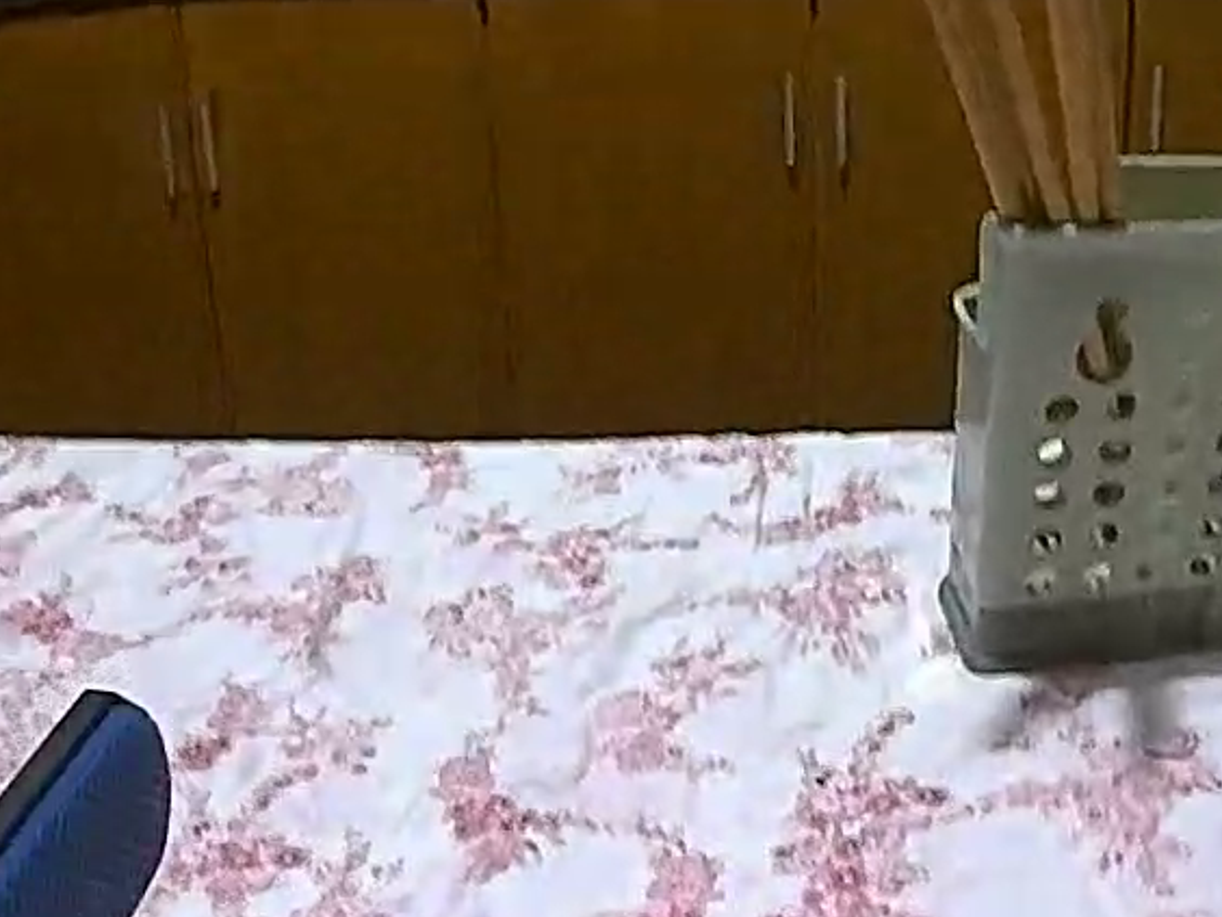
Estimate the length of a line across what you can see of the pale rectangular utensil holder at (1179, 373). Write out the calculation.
Actual size ≈ 15.8 cm
Edge pixels: (1168, 653), (1190, 159)
Apparent size = √((1190 - 1168)² + (653 - 159)²) = 494 px
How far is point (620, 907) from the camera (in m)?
0.31
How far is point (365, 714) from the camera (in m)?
0.38
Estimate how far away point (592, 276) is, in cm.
162.7
